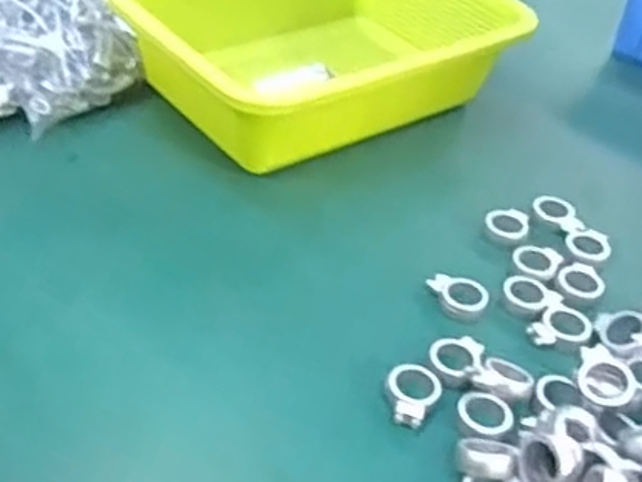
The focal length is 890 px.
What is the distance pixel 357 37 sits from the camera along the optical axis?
0.718 m

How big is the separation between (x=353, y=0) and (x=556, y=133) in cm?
20.2

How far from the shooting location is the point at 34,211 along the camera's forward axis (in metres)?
0.497

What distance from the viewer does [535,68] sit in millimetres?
740

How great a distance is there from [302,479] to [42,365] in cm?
13.3

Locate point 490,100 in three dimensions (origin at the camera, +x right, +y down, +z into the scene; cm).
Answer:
(13.1, -10.8, 69.1)

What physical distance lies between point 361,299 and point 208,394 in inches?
4.29

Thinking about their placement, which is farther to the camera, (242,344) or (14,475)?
(242,344)

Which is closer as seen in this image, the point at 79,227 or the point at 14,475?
the point at 14,475

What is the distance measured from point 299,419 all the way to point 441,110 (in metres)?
0.311

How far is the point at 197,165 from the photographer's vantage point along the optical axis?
0.562 meters

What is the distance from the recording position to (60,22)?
24.26 inches

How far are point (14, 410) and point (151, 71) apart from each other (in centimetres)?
29.8

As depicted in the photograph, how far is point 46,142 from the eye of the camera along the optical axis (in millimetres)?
563

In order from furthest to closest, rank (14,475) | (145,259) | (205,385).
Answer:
(145,259), (205,385), (14,475)

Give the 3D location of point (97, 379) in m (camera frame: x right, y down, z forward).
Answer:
(-0.105, 0.065, 0.414)

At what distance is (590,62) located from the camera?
2.516 ft

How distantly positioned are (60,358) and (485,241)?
0.261m

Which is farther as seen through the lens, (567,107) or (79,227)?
(567,107)

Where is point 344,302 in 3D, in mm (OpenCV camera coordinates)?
(12, 33, 484)

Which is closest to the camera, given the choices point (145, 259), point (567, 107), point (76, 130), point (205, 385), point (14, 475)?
point (14, 475)

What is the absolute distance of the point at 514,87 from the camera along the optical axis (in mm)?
711

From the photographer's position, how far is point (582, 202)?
1.993 feet
